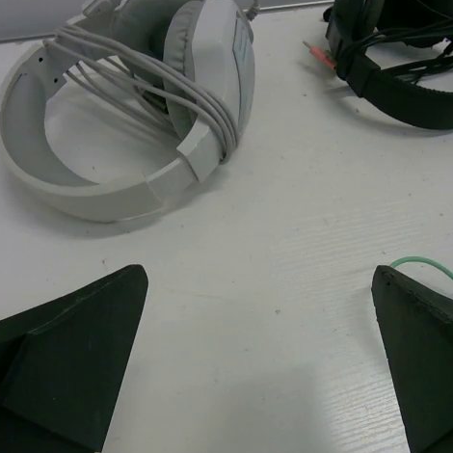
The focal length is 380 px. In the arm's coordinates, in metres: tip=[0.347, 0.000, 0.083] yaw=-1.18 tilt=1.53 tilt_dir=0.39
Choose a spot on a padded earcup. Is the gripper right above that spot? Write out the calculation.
Padded earcup: at (177, 43)
Going straight down, the gripper lands at: (261, 352)
Offset right in the picture ≈ -0.055 m
Offset up in the picture ≈ 0.171 m
Picture right, in the arm's axes = (cos(yaw), sin(yaw)) = (cos(-1.18), sin(-1.18)) = (0.381, -0.925)
Picture up, in the arm's axes = (-sin(yaw), cos(yaw)) = (0.925, 0.381)
Move = offset right × picture right + offset up × picture up = -0.055 × (0.381, -0.925) + 0.171 × (0.925, 0.381) = (0.137, 0.116) m
New position = tip + move = (0.347, 0.000) + (0.137, 0.116) = (0.484, 0.116) m
Length of the move = √(0.137² + 0.116²) = 0.180 m
Lined up (within 0.02 m)? 0.180 ≥ 0.02, so no
